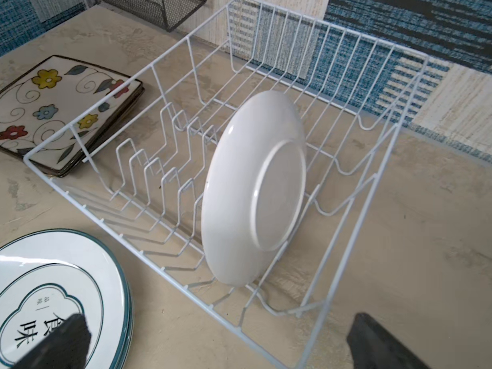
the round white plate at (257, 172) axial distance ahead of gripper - 15.3 cm
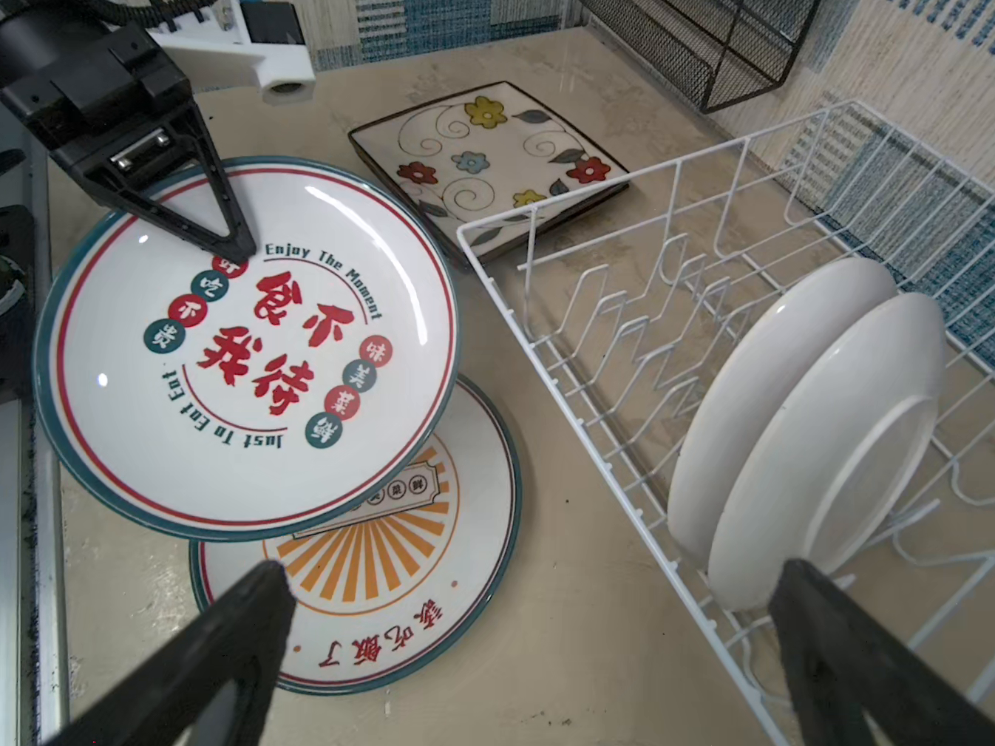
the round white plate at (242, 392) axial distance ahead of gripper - 16.0 cm
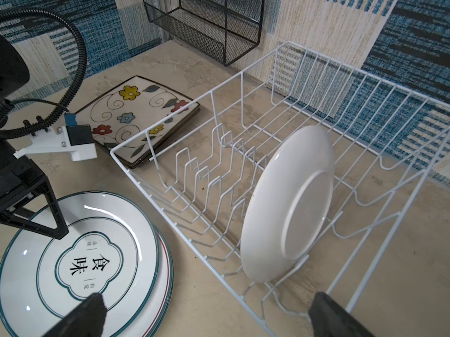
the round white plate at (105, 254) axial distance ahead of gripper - 19.0 cm
